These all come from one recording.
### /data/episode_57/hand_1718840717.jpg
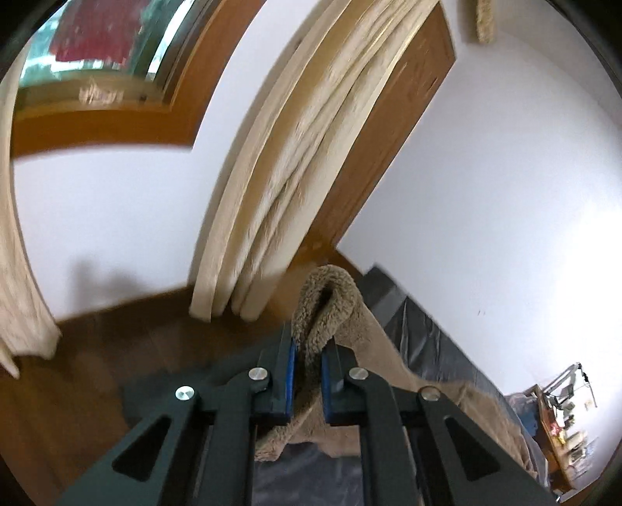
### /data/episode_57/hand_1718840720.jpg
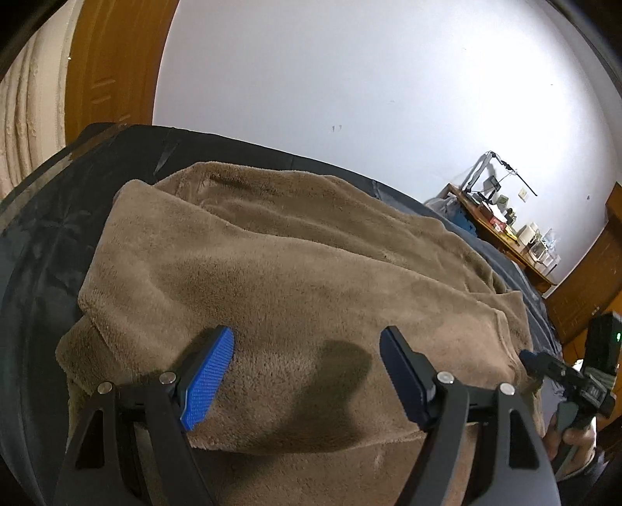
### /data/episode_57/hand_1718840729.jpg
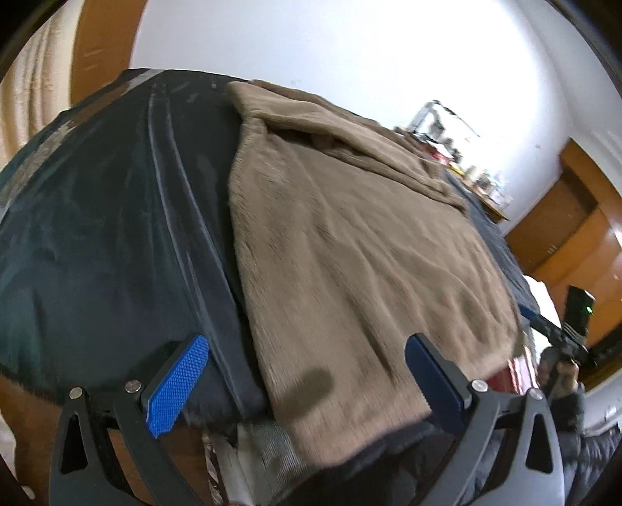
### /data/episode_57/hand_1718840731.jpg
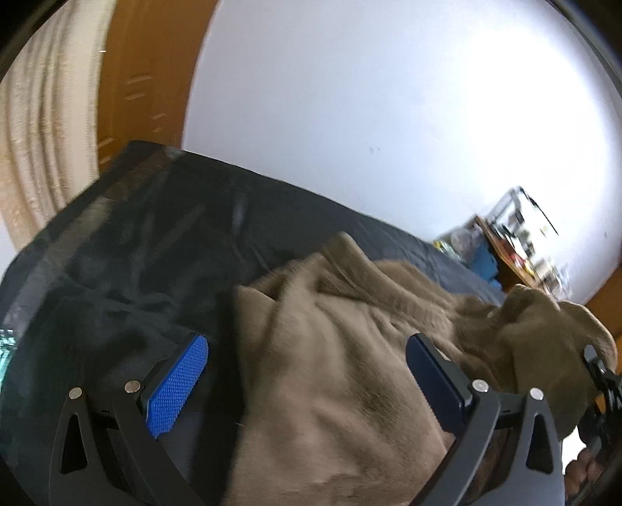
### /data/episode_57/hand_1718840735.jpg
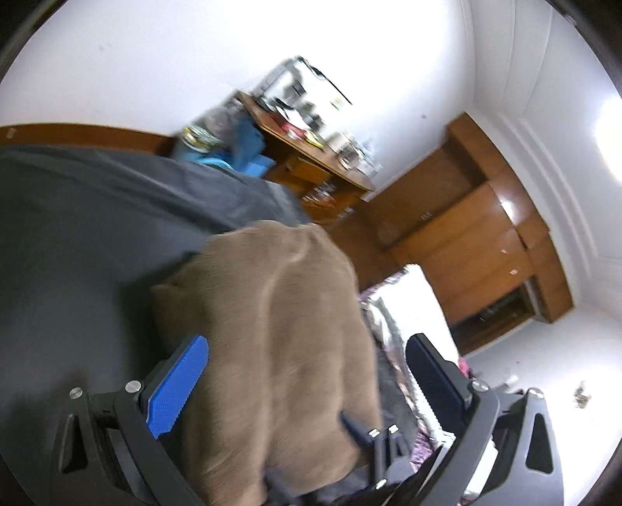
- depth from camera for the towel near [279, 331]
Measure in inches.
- around 8.1 inches
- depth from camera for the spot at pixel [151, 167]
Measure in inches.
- around 10.7 inches
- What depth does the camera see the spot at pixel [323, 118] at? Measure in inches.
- around 79.1 inches
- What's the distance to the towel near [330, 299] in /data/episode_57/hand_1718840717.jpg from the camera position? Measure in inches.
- around 4.1 inches
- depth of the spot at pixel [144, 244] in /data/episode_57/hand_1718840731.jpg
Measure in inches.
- around 8.4 inches
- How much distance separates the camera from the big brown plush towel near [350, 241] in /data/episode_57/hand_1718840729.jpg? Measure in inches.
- around 8.1 inches
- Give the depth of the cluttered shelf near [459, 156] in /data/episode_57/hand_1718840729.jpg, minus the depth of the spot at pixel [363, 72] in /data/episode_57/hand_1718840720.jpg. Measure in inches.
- 38.8 inches
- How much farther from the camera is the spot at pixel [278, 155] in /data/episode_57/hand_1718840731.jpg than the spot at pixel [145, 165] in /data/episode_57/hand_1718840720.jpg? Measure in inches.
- 51.5 inches
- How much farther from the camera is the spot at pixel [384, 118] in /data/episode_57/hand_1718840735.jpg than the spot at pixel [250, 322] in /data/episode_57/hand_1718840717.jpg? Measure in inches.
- 52.2 inches
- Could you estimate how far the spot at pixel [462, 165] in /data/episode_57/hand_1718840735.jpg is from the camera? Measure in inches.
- around 127.4 inches
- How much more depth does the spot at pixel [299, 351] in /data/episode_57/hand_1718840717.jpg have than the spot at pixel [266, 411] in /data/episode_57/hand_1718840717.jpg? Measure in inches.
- around 1.4 inches
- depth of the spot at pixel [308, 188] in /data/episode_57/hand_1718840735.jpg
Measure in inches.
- around 76.6 inches
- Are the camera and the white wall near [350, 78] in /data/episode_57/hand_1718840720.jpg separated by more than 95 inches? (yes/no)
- no
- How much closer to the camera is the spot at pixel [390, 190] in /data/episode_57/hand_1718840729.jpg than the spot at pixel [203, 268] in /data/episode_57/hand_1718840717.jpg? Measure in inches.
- 17.5 inches
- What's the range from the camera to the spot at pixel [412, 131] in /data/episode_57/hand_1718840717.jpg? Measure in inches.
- around 55.9 inches
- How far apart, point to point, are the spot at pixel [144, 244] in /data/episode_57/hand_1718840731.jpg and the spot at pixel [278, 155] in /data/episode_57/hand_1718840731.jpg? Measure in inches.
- around 59.7 inches
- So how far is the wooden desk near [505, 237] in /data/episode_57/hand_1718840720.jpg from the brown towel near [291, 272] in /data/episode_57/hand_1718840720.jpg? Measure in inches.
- around 78.7 inches
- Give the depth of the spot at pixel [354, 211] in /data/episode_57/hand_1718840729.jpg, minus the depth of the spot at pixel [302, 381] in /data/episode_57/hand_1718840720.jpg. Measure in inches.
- 5.3 inches
